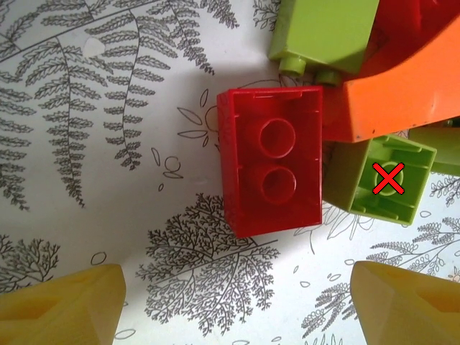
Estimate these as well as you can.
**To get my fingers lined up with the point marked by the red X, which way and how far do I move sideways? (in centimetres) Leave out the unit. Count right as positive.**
6.0

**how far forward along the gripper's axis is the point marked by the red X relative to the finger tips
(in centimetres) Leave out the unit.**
3.0

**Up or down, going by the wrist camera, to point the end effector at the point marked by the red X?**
up

